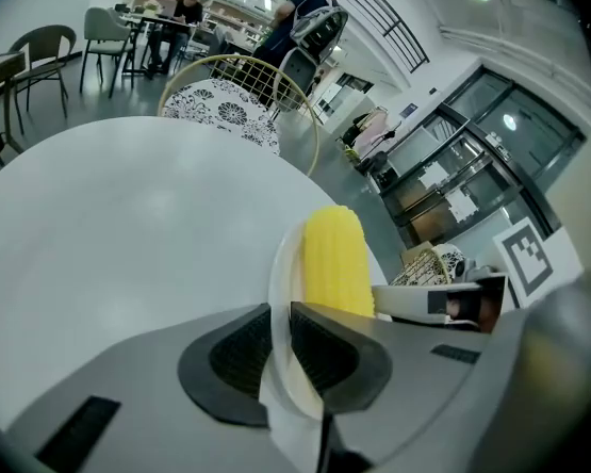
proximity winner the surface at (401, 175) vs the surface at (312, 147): The surface at (312, 147).
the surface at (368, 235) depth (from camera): 7.0 feet.
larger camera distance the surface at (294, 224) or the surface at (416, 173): The surface at (416, 173).
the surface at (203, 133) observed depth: 0.5 feet.
